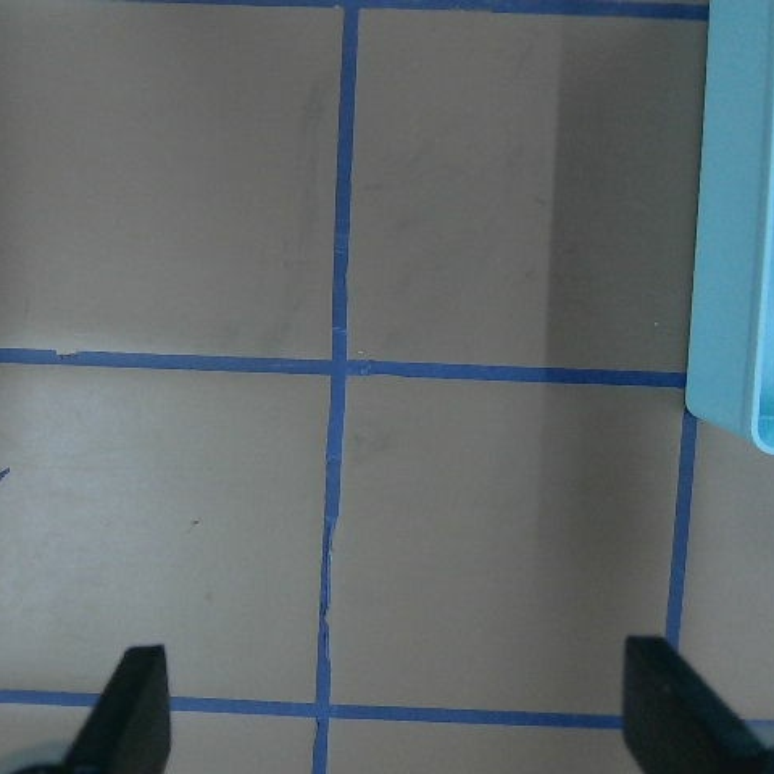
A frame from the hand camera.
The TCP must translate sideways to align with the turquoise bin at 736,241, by 0.221 m to the right.
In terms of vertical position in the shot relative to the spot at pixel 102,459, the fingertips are further down.
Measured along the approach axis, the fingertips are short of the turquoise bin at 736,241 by 0.285 m.
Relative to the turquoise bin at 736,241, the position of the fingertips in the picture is lower.
